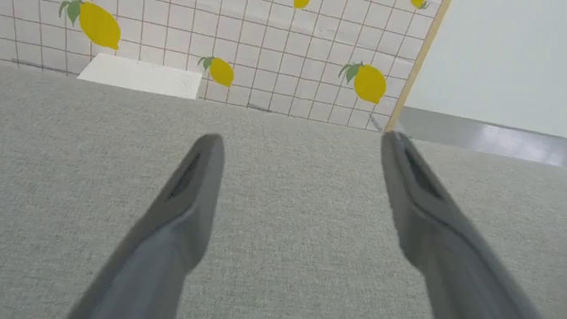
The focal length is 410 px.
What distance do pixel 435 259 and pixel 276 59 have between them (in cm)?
81.2

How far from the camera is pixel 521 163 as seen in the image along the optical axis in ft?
1.478

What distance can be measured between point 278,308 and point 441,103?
1.071m

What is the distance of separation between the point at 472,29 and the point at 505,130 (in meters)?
0.384

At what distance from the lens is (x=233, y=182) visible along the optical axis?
11.28 inches

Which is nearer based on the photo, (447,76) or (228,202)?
(228,202)

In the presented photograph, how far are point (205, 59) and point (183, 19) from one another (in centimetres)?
9.6

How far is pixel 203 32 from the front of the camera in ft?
2.654

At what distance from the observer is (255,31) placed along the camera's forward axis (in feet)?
2.675

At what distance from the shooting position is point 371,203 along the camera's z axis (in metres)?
0.304

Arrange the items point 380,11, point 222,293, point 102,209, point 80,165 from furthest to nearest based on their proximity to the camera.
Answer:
point 380,11
point 80,165
point 102,209
point 222,293

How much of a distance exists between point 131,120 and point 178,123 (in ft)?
0.123

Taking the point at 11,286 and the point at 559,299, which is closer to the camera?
the point at 11,286

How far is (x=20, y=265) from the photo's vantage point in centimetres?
20.0

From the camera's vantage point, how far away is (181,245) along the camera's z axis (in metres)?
0.083

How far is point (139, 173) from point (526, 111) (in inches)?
49.16

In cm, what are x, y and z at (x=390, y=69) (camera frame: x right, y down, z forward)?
(23.6, -20.2, 88.2)

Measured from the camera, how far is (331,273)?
0.798 feet

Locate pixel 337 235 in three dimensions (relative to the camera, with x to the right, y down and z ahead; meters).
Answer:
(0.035, 0.049, 0.270)

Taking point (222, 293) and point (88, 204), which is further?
point (88, 204)

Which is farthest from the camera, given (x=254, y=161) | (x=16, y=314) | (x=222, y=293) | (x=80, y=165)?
(x=254, y=161)

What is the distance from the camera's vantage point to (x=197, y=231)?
0.087 metres

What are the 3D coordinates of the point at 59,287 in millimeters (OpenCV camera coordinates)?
(-106, 60, 197)
